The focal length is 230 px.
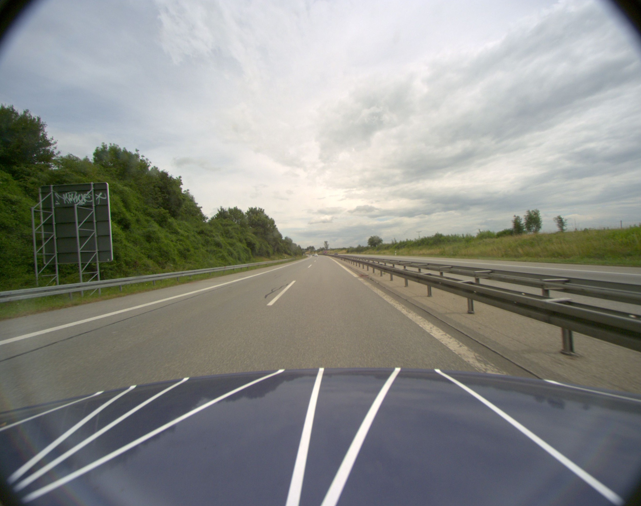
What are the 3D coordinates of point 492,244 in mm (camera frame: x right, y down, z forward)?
(22476, -1153, 29336)

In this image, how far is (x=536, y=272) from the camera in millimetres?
11975

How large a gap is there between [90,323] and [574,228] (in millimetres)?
38320

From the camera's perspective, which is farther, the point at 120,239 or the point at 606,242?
the point at 606,242

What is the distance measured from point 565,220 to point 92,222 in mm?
39709

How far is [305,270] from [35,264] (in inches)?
646

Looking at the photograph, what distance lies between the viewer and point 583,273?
11.0 meters

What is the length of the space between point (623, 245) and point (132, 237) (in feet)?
119

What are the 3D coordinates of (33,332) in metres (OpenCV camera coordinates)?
(-6.97, 1.94, 5.48)

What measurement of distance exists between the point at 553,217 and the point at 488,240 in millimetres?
6832

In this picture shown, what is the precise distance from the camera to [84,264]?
434 inches

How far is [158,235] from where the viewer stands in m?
19.0

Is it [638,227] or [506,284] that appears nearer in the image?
[506,284]

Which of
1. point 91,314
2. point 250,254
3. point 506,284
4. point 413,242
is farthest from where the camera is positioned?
point 413,242

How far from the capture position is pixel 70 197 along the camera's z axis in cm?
1100

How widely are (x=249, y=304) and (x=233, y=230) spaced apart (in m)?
34.1

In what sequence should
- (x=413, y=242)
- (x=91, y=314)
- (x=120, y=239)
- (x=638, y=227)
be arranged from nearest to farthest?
(x=91, y=314) < (x=120, y=239) < (x=638, y=227) < (x=413, y=242)

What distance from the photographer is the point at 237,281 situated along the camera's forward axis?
1442 centimetres

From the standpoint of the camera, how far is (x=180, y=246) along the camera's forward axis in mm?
21961

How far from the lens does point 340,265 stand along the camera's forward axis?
80.8 ft

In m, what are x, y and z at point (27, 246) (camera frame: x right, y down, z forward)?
(-14.38, -0.32, 11.14)

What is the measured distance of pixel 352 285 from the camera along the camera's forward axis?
10.9 meters

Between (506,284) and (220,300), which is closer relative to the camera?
(506,284)
